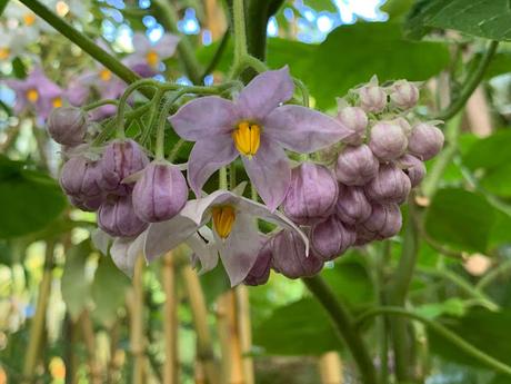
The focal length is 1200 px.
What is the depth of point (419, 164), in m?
0.426
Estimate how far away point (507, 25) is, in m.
0.444
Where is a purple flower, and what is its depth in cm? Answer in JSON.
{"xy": [253, 134], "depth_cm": 41.9}
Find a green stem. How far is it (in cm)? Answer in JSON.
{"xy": [470, 84], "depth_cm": 60.5}
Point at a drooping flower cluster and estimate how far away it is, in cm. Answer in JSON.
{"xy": [279, 184], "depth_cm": 41.8}
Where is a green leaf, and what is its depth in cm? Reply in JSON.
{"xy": [298, 331], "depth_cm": 73.6}
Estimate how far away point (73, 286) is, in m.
0.729
